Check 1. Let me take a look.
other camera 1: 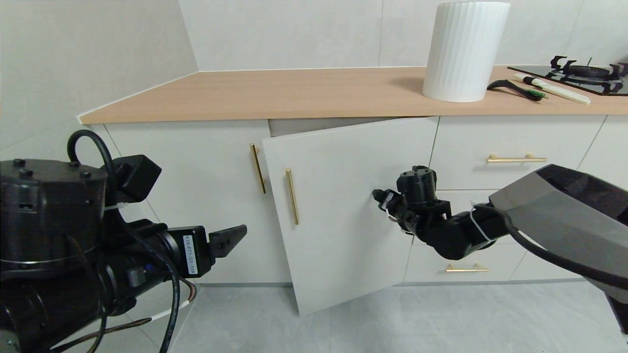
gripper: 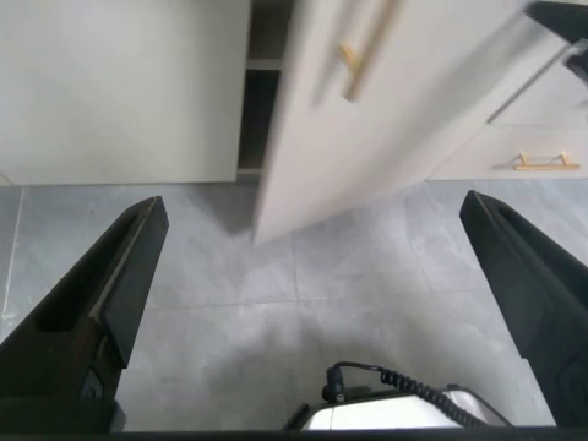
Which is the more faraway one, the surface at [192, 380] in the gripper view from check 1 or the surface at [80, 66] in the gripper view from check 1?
The surface at [192, 380] in the gripper view from check 1
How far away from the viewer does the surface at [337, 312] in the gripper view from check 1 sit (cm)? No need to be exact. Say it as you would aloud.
Eighty-two centimetres
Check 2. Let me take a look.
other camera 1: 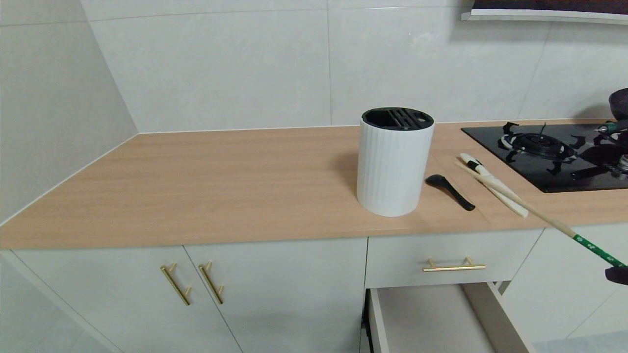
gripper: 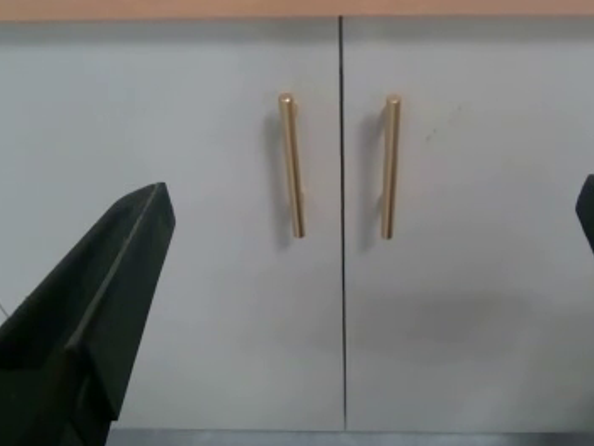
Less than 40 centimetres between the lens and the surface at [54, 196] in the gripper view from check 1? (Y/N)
N
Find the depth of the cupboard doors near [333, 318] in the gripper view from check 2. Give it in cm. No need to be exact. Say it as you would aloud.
Sixty-one centimetres
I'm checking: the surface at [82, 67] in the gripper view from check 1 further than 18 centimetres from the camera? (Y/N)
Y
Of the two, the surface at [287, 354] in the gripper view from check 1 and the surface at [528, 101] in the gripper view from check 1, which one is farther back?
The surface at [287, 354] in the gripper view from check 1
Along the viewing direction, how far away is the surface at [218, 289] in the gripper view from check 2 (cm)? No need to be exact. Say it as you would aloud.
Fifty-eight centimetres
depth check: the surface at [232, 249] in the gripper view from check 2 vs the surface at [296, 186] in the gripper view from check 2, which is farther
The surface at [232, 249] in the gripper view from check 2
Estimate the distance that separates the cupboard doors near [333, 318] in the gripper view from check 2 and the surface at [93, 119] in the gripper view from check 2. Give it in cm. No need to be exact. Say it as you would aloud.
Thirty-two centimetres
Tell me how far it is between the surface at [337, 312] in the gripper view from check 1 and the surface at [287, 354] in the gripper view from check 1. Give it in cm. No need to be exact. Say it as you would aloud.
Thirteen centimetres
